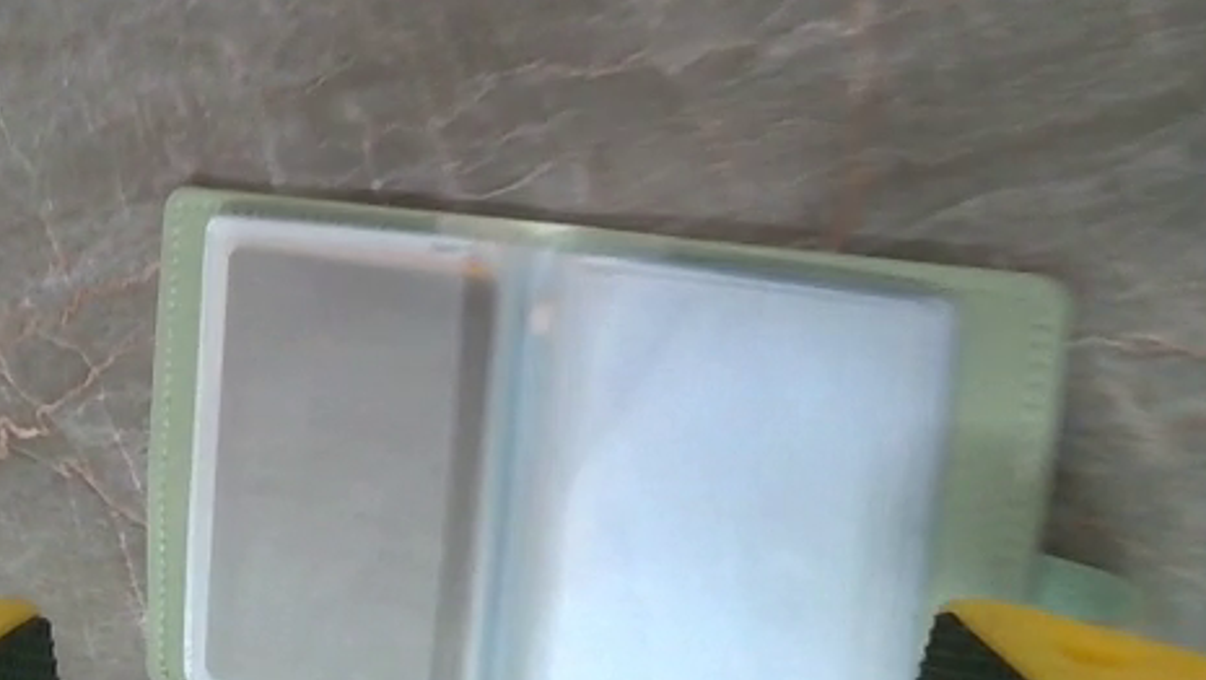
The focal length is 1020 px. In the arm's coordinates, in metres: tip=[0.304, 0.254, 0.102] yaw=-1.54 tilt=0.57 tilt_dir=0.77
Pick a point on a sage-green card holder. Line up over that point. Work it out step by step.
Sage-green card holder: pixel (603, 546)
Where the gripper would land: (674, 459)
Offset right in the picture ~ -0.011 m
Offset up in the picture ~ -0.016 m
Picture right, in the arm's axes = (cos(yaw), sin(yaw)) = (cos(-1.54), sin(-1.54)) = (0.031, -1.000)
Picture up, in the arm's axes = (-sin(yaw), cos(yaw)) = (1.000, 0.031)
Move = offset right * picture right + offset up * picture up = -0.011 * (0.031, -1.000) + (-0.016) * (1.000, 0.031) = (-0.016, 0.011) m
Goal = tip + move = (0.304, 0.254) + (-0.016, 0.011) = (0.288, 0.265) m
Distance to move = sqrt((-0.016)**2 + 0.011**2) = 0.019 m
Lined up already (within 0.02 m)? 0.019 < 0.02, so yes
